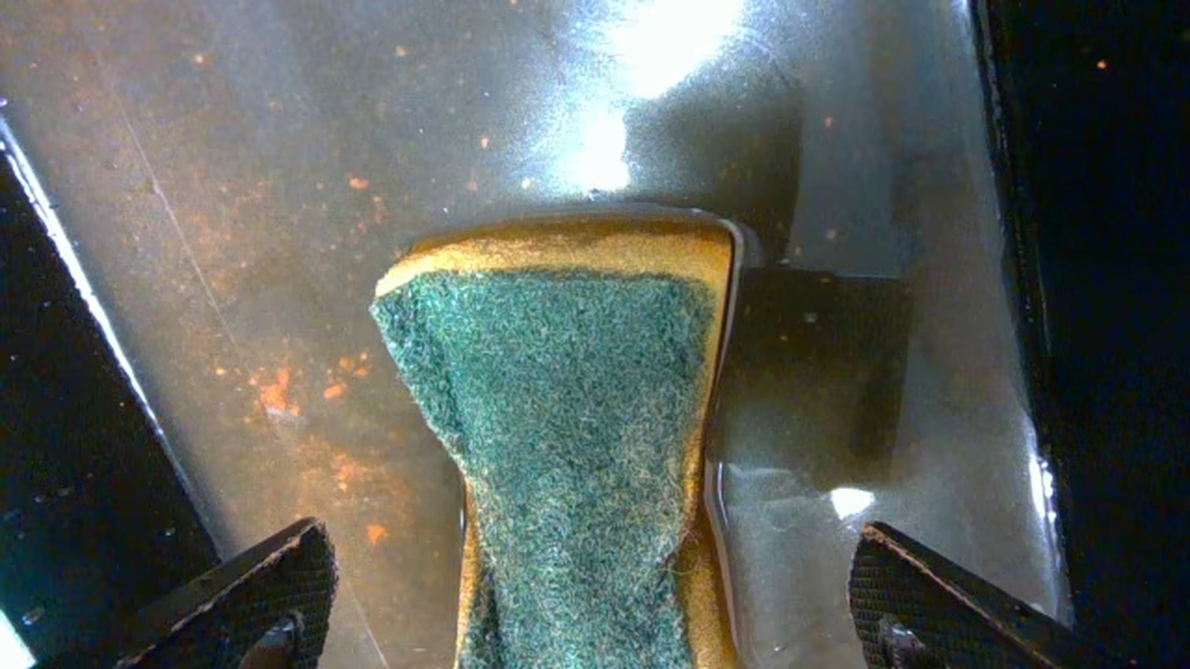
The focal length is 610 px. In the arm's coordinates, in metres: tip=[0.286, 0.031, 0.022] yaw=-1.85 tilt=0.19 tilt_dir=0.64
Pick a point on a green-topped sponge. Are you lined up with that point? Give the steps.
Green-topped sponge: pixel (579, 409)
Where the gripper would land: (588, 551)
Error right in the image ≈ -0.002 m
Error up in the image ≈ 0.023 m
Image right, in the arm's axes = (cos(yaw), sin(yaw)) = (cos(-1.85), sin(-1.85)) = (-0.276, -0.961)
Image up, in the arm's axes = (-sin(yaw), cos(yaw)) = (0.961, -0.276)
Move = error right · image right + error up · image up = -0.002 · (-0.276, -0.961) + 0.023 · (0.961, -0.276) = (0.023, -0.004) m
Goal = tip + move = (0.286, 0.031) + (0.023, -0.004) = (0.309, 0.027) m
Distance to move = √(0.023² + (-0.004)²) = 0.023 m
Lined up (within 0.02 m)? 0.023 ≥ 0.02, so no
